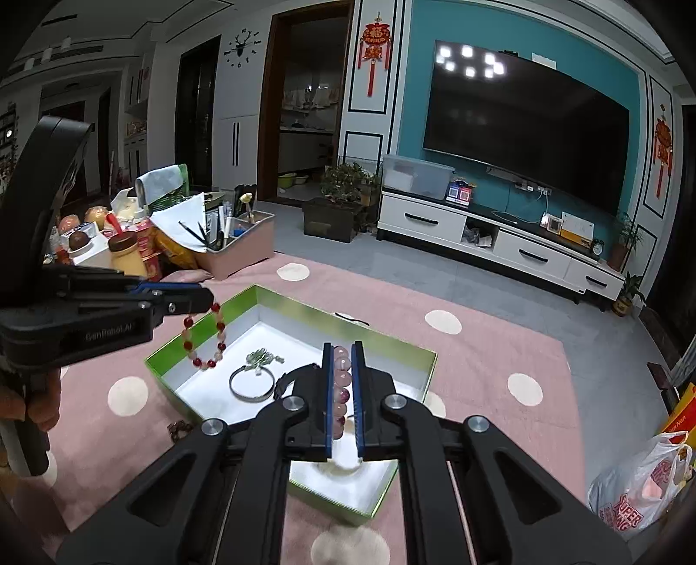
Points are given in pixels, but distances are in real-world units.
Query: distance between the point at (442, 107) and the point at (258, 61)? Reply in plain English.
Result: roughly 189 centimeters
Query: Distance from camera: which is greater, the point at (168, 84) or the point at (258, 61)? Reply in plain English.
Result: Farther: the point at (168, 84)
Query: distance from camera to the point at (146, 321)? Reply in plain English.
Result: The point at (146, 321) sits about 10 centimeters away.
Query: I want to know how far the point at (442, 107) is from the camera. Reply in plain English.
Result: It's 154 centimeters away.
Query: I want to know how far the point at (328, 261) is from the camera. Reply in plain English.
Result: Roughly 162 centimeters from the viewpoint.
